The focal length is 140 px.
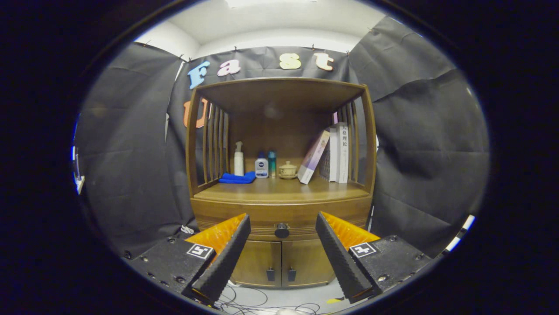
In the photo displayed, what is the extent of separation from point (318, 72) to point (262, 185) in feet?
4.04

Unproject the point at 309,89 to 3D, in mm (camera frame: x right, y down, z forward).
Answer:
(86, -264, 409)

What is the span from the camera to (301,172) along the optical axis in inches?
22.95

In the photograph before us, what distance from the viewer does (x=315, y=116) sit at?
677 mm

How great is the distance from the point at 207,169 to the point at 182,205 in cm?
87.9

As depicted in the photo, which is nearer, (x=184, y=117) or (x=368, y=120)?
(x=368, y=120)

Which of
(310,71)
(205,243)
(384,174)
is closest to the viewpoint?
(205,243)

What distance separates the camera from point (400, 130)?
63.1 cm

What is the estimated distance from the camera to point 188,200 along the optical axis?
37.18 inches

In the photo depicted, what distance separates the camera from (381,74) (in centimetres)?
64.5

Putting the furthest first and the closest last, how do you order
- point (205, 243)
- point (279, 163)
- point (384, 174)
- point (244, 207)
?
point (384, 174), point (279, 163), point (244, 207), point (205, 243)

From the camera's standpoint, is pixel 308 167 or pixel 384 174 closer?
pixel 308 167

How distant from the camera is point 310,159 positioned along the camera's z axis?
52.5 cm

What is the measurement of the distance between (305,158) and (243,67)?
3.774ft

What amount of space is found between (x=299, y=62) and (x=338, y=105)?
0.95 m

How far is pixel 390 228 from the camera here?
0.63 meters

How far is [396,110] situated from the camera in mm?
627

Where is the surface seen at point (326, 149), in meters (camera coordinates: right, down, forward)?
(0.179, -0.048, 0.569)

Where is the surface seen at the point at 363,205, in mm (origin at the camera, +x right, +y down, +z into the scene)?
(232, 154, 342)

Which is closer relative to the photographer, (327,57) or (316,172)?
(316,172)

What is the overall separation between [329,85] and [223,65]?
1.23m

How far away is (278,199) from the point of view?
365 mm

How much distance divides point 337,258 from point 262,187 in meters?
0.44
